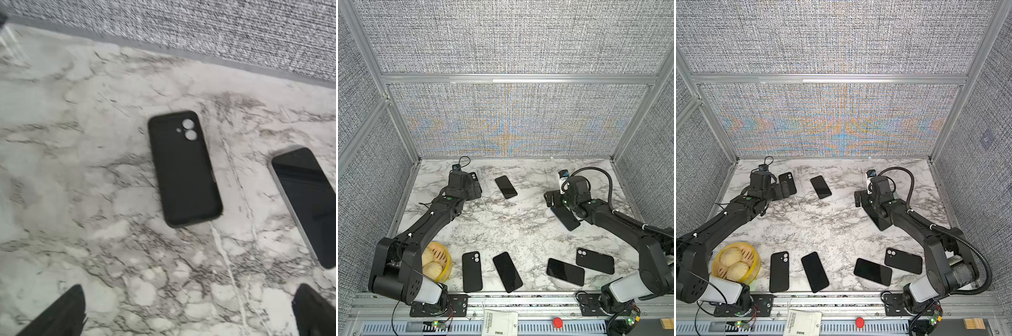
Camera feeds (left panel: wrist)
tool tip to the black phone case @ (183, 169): 197 millimeters.
